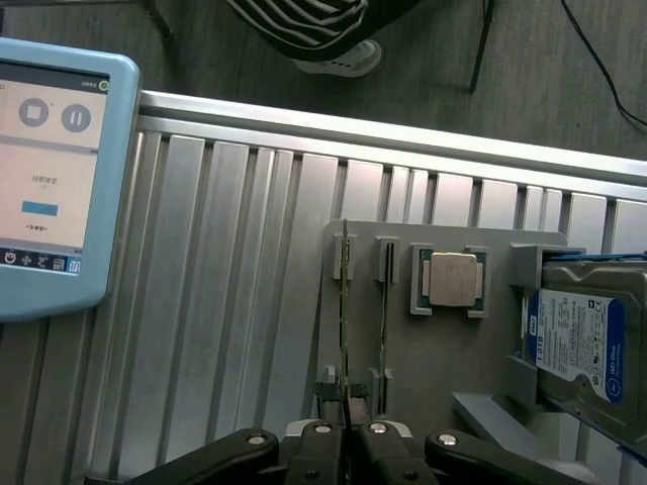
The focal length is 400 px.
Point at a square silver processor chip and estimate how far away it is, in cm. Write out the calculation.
Location: (452, 270)
Edge pixels: (453, 306), (454, 254)
Size in the image = sqrt((454 - 453)**2 + (306 - 254)**2) = 52 px
Actual size ~ 4.2 cm
Depth = focal length * actual size / size in the image = 400 * 4.2 / 52 = 32.3 cm
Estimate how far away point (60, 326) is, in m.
0.345
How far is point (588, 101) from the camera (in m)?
1.207
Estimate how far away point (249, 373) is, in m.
0.344
